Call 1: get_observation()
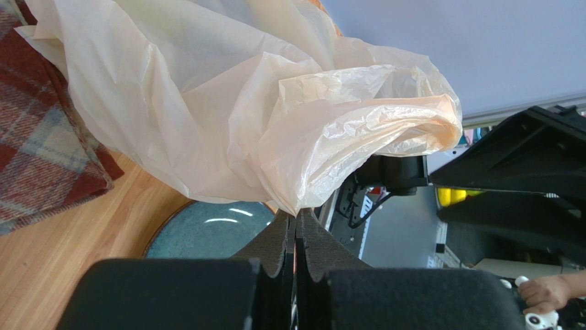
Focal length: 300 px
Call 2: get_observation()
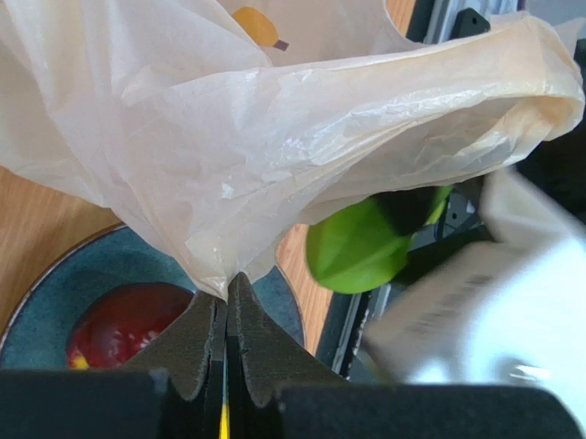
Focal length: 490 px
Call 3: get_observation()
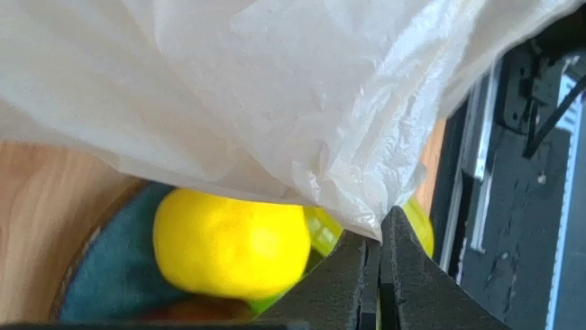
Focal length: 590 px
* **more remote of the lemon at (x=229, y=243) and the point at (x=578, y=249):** The point at (x=578, y=249)
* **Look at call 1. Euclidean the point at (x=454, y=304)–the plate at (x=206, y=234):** 34.8 cm
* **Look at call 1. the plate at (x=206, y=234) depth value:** 35.0 cm
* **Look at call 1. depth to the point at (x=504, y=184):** 19.1 cm
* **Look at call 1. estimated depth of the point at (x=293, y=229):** 10.3 cm
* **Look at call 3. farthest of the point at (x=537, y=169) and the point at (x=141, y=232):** The point at (x=537, y=169)
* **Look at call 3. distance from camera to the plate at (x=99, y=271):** 28.7 cm
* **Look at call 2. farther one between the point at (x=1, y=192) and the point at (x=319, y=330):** The point at (x=319, y=330)
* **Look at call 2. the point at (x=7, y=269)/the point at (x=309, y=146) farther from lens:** The point at (x=7, y=269)
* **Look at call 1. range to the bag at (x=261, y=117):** 12.9 cm
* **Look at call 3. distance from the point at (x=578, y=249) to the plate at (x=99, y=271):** 42.0 cm
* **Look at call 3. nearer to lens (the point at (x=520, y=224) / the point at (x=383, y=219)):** The point at (x=383, y=219)
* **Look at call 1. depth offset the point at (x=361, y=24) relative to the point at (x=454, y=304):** 63.6 cm
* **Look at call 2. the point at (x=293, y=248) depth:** 38.6 cm
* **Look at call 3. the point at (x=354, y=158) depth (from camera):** 11.9 cm
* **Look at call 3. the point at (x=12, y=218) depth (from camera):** 29.2 cm
